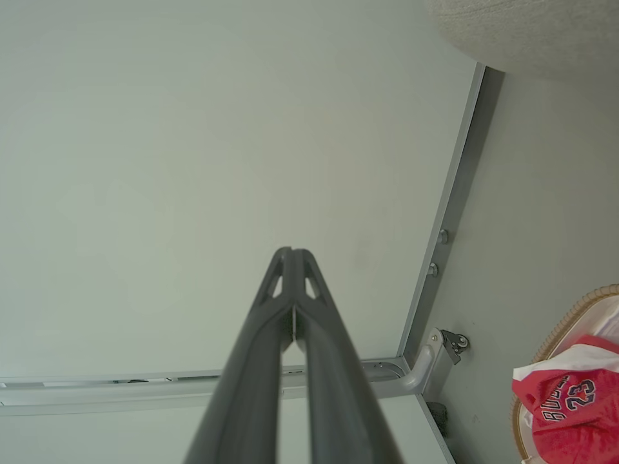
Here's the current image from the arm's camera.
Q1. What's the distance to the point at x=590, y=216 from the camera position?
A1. 19.6in

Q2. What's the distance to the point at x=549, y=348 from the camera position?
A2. 15.8in

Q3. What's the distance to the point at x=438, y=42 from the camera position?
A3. 23.2in

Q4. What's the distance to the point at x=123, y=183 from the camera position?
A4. 23.7in

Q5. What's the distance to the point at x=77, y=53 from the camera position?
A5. 19.3in

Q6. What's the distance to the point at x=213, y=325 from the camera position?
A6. 32.0in

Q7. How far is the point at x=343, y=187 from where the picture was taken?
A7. 27.5in

